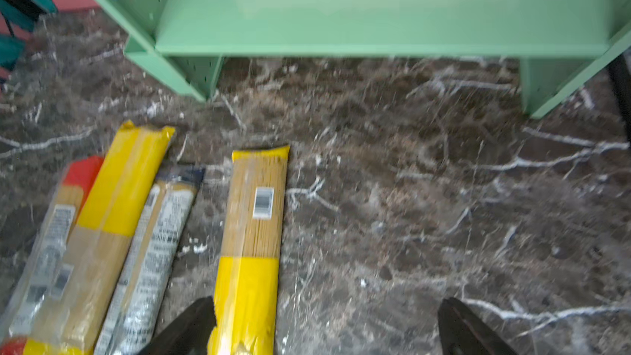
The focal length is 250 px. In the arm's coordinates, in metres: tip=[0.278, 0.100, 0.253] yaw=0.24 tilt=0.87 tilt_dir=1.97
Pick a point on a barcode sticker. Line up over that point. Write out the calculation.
Barcode sticker: at (264, 192)
Where the gripper would land: (356, 289)
Offset right in the picture ~ -0.116 m
Offset up in the picture ~ 0.113 m
Picture right, in the arm's axes = (cos(yaw), sin(yaw)) = (cos(0.24), sin(0.24)) = (0.971, 0.238)
Picture up, in the arm's axes = (-sin(yaw), cos(yaw)) = (-0.238, 0.971)
Move = offset right * picture right + offset up * picture up = -0.116 * (0.971, 0.238) + 0.113 * (-0.238, 0.971) = (-0.140, 0.082) m
Target = tip + move = (0.278, 0.100) + (-0.140, 0.082) = (0.138, 0.182) m
Length of the move = sqrt((-0.140)**2 + 0.082**2) = 0.162 m
Lined up already (within 0.02 m)? 0.162 >= 0.02, so no
